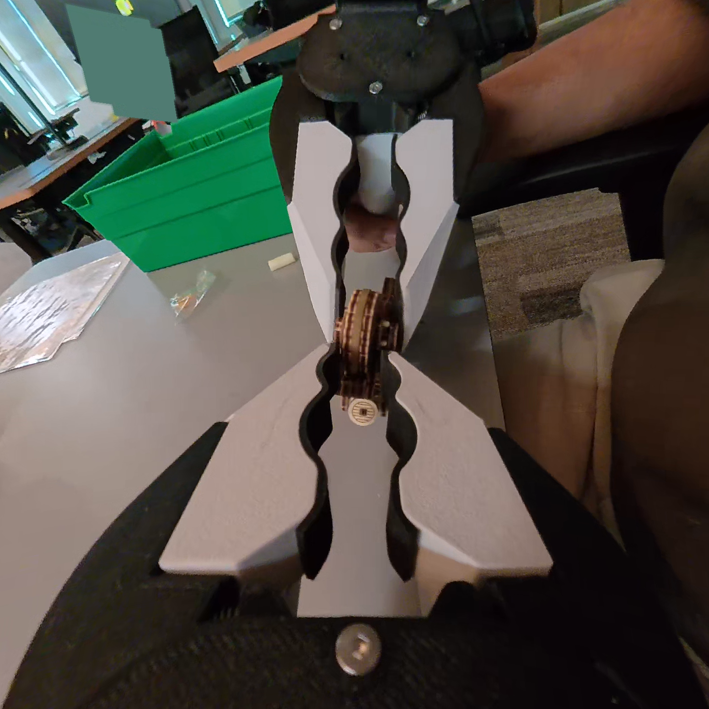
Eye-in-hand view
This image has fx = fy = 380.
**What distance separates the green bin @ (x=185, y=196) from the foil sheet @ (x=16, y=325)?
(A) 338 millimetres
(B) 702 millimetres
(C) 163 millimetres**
(A)

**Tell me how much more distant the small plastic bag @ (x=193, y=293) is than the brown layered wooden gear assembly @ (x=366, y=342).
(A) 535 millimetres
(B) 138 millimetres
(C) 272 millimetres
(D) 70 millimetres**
(C)

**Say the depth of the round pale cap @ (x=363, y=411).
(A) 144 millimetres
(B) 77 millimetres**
(A)

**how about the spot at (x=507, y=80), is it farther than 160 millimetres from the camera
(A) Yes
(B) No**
(A)

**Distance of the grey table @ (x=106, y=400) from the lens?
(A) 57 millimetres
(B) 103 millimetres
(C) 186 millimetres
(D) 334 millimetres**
(D)

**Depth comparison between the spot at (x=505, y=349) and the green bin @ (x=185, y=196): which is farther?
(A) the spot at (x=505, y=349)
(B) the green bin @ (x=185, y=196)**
(B)

